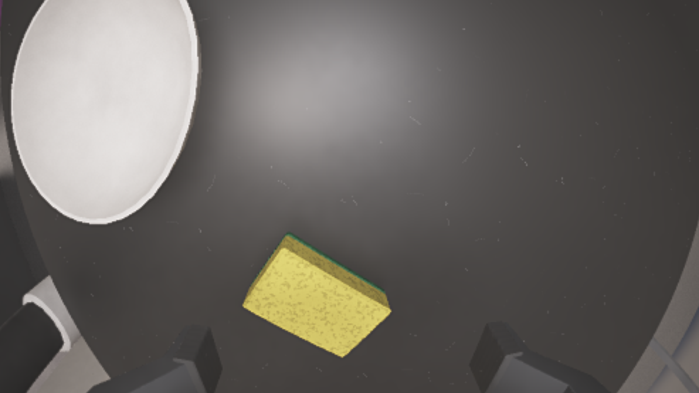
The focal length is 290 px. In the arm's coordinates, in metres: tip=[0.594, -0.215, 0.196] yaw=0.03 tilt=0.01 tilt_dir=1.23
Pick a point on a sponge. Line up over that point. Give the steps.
Sponge: at (316, 297)
Where the gripper would land: (340, 237)
Error right in the image: about -0.015 m
Error up in the image: about -0.030 m
Image right, in the arm's axes = (cos(yaw), sin(yaw)) = (cos(0.03), sin(0.03)) = (1.000, 0.030)
Image up, in the arm's axes = (-sin(yaw), cos(yaw)) = (-0.030, 1.000)
Move = error right * image right + error up * image up = -0.015 * (1.000, 0.030) + (-0.030) * (-0.030, 1.000) = (-0.014, -0.030) m
New position = tip + move = (0.594, -0.215) + (-0.014, -0.030) = (0.580, -0.245) m
Length of the move = sqrt((-0.014)^2 + (-0.030)^2) = 0.033 m
Lined up before the move (within 0.02 m)? 0.033 >= 0.02, so no
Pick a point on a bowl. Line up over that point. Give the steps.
Bowl: at (107, 88)
Where the gripper would land: (340, 237)
Error right in the image: about -0.167 m
Error up in the image: about 0.117 m
Image right, in the arm's axes = (cos(yaw), sin(yaw)) = (cos(0.03), sin(0.03)) = (1.000, 0.030)
Image up, in the arm's axes = (-sin(yaw), cos(yaw)) = (-0.030, 1.000)
Move = error right * image right + error up * image up = -0.167 * (1.000, 0.030) + 0.117 * (-0.030, 1.000) = (-0.171, 0.112) m
New position = tip + move = (0.594, -0.215) + (-0.171, 0.112) = (0.423, -0.103) m
Length of the move = sqrt((-0.171)^2 + 0.112^2) = 0.204 m
Lined up before the move (within 0.02 m)? 0.204 >= 0.02, so no
